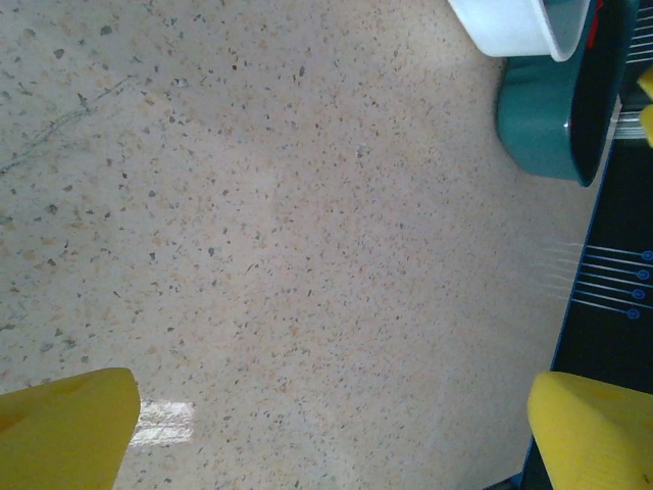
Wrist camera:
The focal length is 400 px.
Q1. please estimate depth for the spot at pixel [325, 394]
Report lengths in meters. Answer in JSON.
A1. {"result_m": 0.268}

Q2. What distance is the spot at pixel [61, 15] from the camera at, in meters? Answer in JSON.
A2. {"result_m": 0.134}

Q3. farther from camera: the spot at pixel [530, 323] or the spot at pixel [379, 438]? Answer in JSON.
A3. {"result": "spot at pixel [530, 323]"}

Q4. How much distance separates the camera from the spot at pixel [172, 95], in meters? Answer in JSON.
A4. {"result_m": 0.164}

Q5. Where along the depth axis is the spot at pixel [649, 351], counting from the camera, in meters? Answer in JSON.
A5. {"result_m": 0.668}

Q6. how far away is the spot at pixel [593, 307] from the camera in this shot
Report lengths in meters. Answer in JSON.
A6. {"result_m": 0.738}

